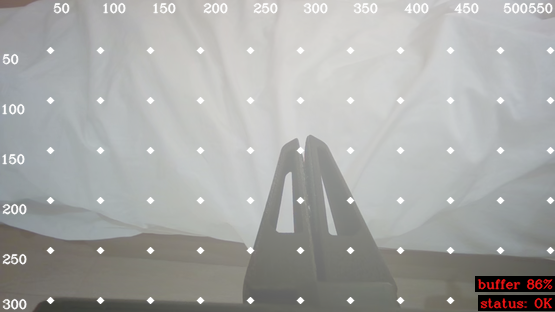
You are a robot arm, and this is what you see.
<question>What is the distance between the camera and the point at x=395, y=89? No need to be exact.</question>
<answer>about 12 inches</answer>
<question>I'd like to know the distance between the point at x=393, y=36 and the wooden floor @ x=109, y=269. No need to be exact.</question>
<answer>about 41 inches</answer>
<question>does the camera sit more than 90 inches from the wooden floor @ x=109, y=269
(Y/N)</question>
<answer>N</answer>
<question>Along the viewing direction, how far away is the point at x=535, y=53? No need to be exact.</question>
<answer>about 12 inches</answer>
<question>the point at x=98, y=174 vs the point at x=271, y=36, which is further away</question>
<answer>the point at x=271, y=36</answer>
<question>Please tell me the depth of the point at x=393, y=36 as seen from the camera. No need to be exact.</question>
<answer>about 16 inches</answer>
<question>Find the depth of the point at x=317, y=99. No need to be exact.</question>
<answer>about 14 inches</answer>
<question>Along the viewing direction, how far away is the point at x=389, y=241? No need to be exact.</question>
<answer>about 15 inches</answer>
